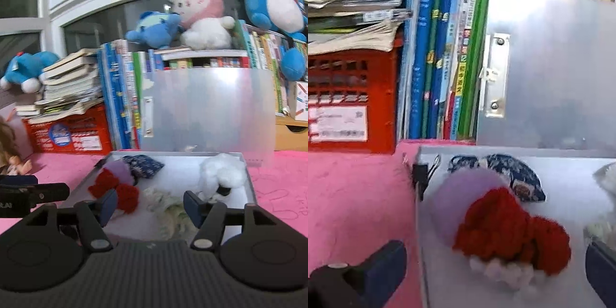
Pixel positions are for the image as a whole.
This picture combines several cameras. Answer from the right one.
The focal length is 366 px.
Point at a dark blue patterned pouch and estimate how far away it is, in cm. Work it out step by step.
Location: (497, 168)
Edges: (459, 155), (541, 188)
Span in the image = sqrt((541 - 459)^2 + (188 - 155)^2) = 88 px
Real span ≈ 8.9 cm
Depth = focal length * real span / span in the image = 366 * 8.9 / 88 = 37.0 cm
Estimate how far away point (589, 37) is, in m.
0.419
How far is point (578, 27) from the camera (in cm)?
41.4
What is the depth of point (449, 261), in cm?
27.5
